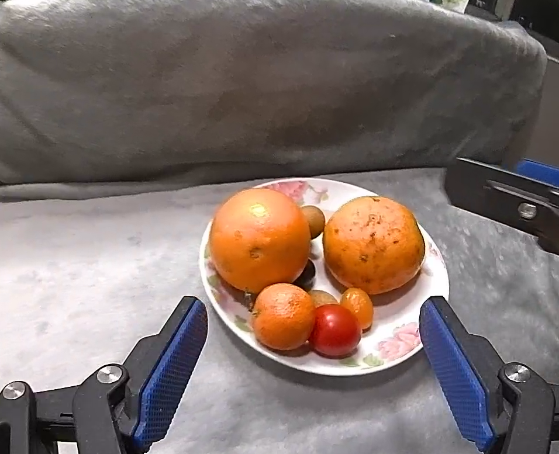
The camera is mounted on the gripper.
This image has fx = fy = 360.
Guess how far point (x=241, y=253) is from the lens. Answer: Somewhere near 19.5 cm.
Guess how far point (x=513, y=201) is from the lens. Answer: Somewhere near 9.9 cm.
Guess how far point (x=313, y=128) is from the lens. Answer: Somewhere near 33.4 cm.
Guess how far point (x=401, y=237) is from the lens. Answer: Somewhere near 22.9 cm.
